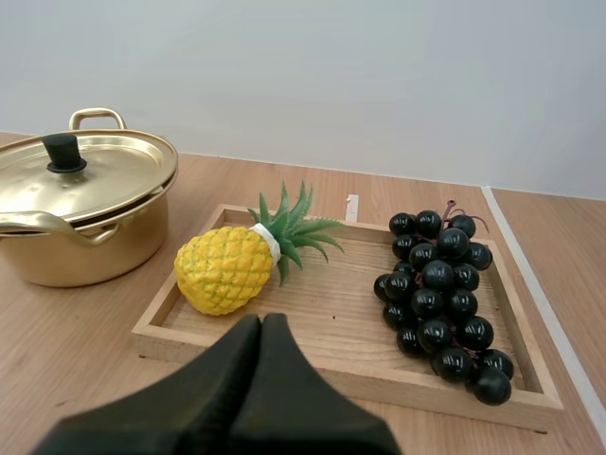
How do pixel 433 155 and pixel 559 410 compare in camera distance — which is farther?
pixel 433 155

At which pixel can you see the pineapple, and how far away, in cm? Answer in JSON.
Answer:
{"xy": [227, 269], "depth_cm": 23.5}

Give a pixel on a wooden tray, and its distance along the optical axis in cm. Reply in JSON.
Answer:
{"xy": [364, 381], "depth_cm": 22.1}

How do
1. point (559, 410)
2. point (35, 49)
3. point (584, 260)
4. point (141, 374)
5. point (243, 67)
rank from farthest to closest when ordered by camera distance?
point (35, 49) > point (243, 67) > point (584, 260) > point (141, 374) > point (559, 410)

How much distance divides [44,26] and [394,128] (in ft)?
1.423

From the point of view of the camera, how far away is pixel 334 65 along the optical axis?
40.9cm

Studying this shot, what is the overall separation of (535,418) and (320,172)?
0.341 meters

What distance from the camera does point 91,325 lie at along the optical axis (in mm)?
266

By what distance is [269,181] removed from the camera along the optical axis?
45.2 cm

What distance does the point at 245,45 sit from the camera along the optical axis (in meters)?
0.411

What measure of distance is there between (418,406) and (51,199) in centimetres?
28.8

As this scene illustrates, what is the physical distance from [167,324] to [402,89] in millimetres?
341

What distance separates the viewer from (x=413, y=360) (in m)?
0.243

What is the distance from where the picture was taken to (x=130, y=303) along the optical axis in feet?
0.935

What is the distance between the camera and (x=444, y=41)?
0.377 m

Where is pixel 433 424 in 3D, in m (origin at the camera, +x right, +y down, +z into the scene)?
(0.076, 0.116, 0.218)

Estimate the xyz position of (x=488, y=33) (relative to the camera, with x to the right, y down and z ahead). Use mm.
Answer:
(183, -198, 367)

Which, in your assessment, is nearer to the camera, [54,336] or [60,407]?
[60,407]

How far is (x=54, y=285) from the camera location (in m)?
0.286
